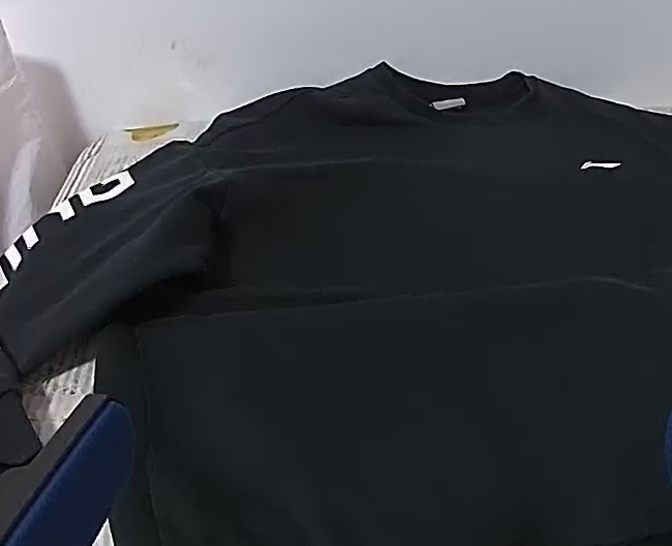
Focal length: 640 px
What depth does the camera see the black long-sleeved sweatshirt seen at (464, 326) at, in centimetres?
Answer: Approx. 42.6 centimetres.
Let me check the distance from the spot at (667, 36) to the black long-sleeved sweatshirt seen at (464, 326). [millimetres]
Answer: Approx. 516 millimetres.
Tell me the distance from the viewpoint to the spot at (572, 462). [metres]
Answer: Approx. 0.333 metres.
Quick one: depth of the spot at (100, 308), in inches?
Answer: Approx. 17.6 inches.
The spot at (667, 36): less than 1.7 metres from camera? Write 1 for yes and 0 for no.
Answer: 1
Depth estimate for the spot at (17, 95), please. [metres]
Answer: Approx. 0.617 metres.
